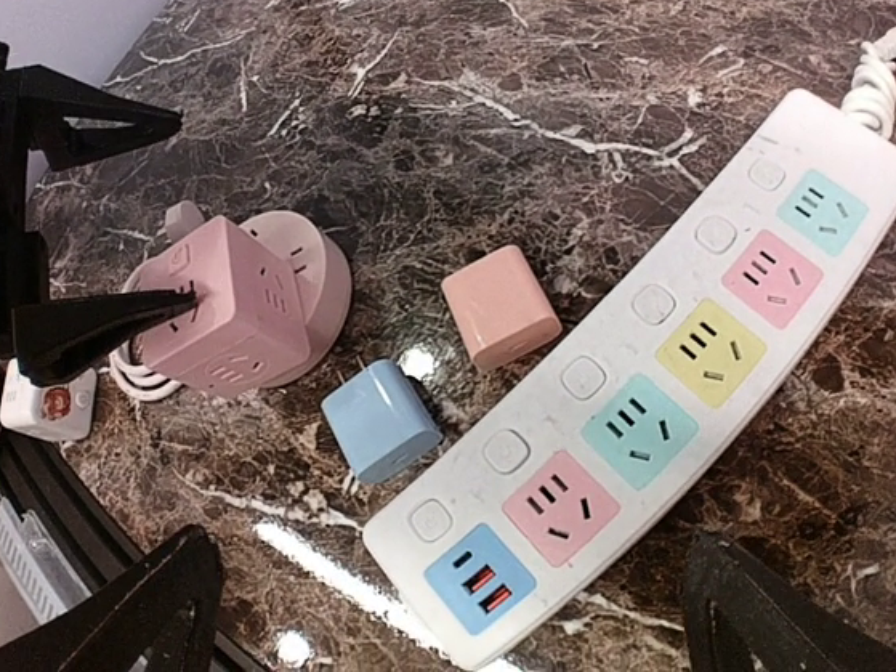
To keep the power strip in view, which half of the photo should you cover, the left or right?
A) right B) left
B) left
To push the blue plug located at (380, 419) away from the power strip, which side of the blue plug located at (380, 419) does my hand go on, right or left, from the camera's view?
A) right B) left
A) right
If this image had been mistakenly mirrored left-to-right, on which side of the pink plug located at (500, 307) would the pale round disc appear, right or left?
A) left B) right
B) right
In the camera's view, which way, left or right, should the pale round disc be pushed to move it toward the gripper?
A) right B) left
A) right
